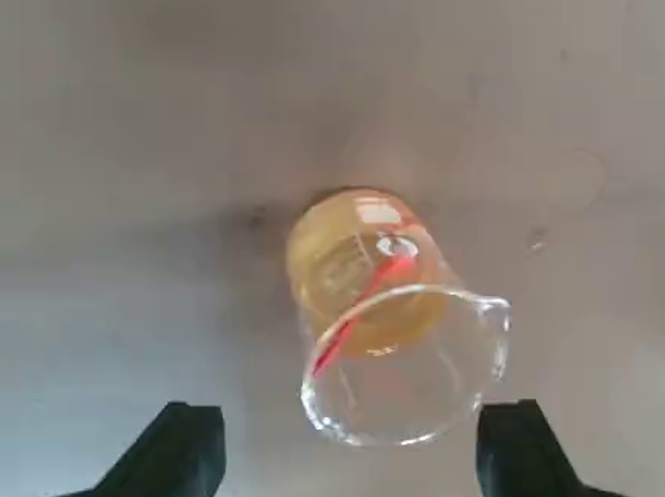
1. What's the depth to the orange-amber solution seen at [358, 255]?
9.1 inches or so.
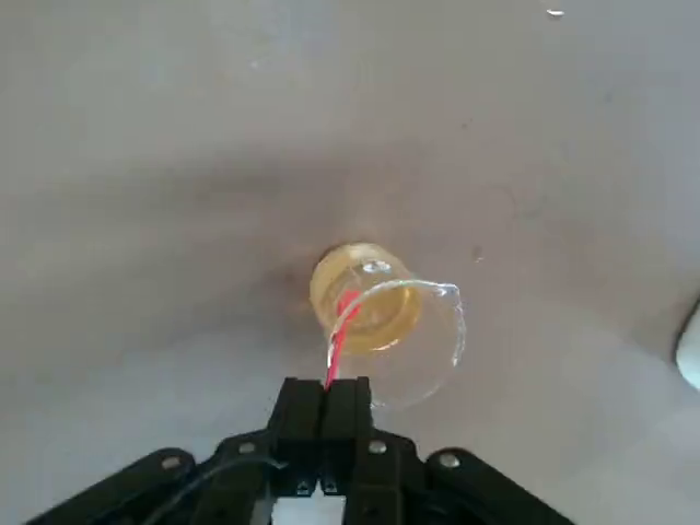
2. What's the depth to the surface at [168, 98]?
9.5 inches or so.
